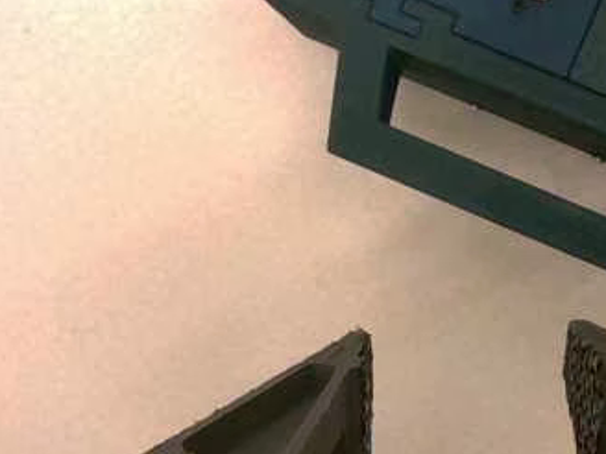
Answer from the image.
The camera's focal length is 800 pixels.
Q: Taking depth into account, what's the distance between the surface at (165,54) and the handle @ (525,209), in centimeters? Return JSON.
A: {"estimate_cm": 18.2}
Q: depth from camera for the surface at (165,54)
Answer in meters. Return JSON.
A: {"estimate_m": 0.350}
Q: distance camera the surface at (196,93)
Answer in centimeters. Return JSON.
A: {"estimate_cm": 34.8}
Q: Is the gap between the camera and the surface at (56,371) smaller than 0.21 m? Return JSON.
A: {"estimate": false}
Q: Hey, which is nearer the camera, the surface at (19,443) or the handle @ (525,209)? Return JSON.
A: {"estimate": "handle @ (525,209)"}
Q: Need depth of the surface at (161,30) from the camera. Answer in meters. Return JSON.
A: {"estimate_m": 0.350}
